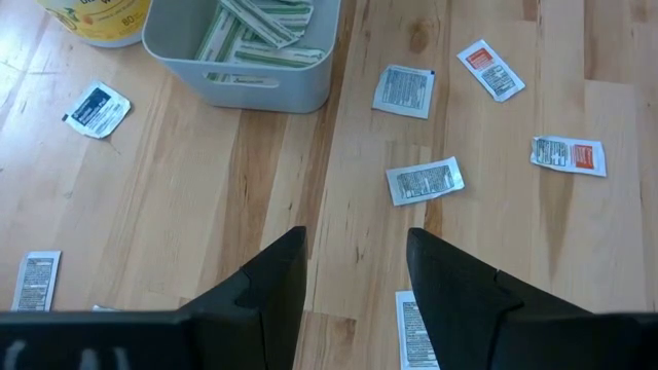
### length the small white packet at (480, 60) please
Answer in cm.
6.1

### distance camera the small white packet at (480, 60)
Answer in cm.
31.2

